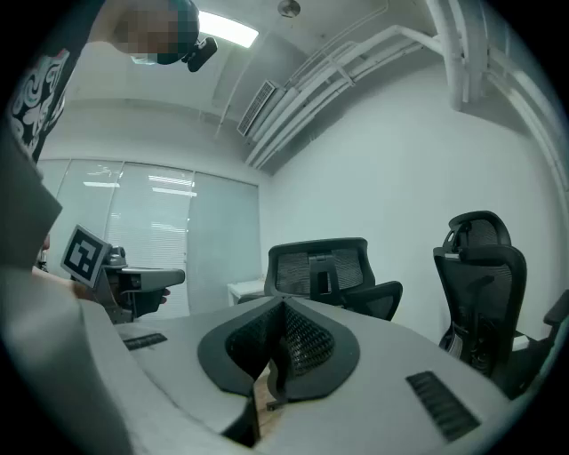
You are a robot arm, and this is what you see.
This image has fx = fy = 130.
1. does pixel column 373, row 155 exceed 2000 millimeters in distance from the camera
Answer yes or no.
No
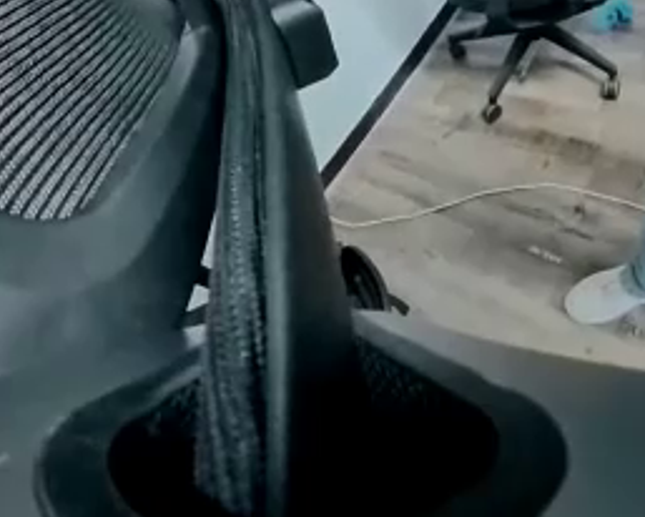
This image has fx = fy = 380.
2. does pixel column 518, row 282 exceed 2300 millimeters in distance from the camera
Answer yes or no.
No
